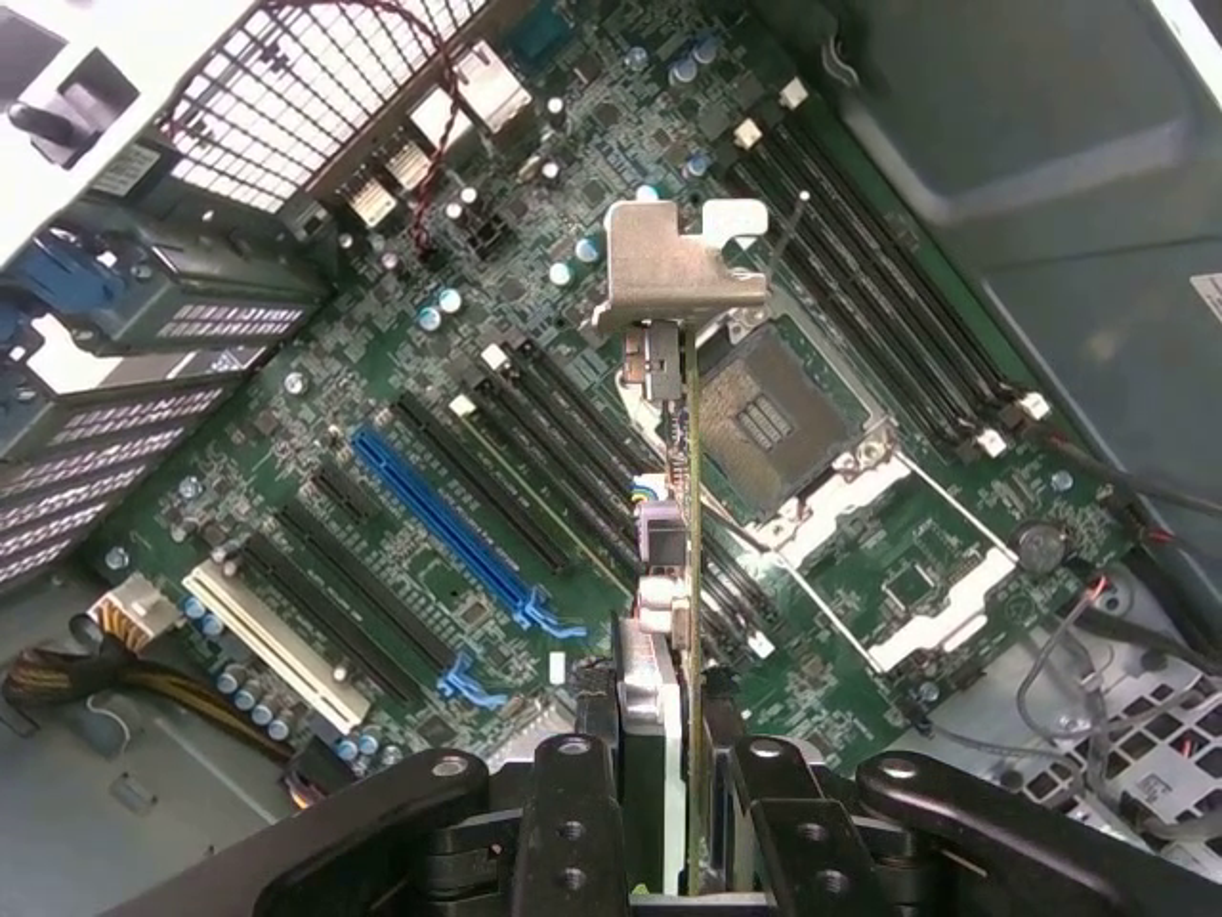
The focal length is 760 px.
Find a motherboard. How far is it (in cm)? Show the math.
Position in the image: (401, 520)
Edges: (353, 227), (921, 716)
Size in the image = sqrt((921 - 353)^2 + (716 - 227)^2) = 749 px
True size: about 29.5 cm
Distance from the camera = focal length * true size / size in the image = 760 * 29.5 / 749 = 29.9 cm
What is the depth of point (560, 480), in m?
0.29
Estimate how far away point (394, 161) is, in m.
0.26
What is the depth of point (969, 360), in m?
0.28
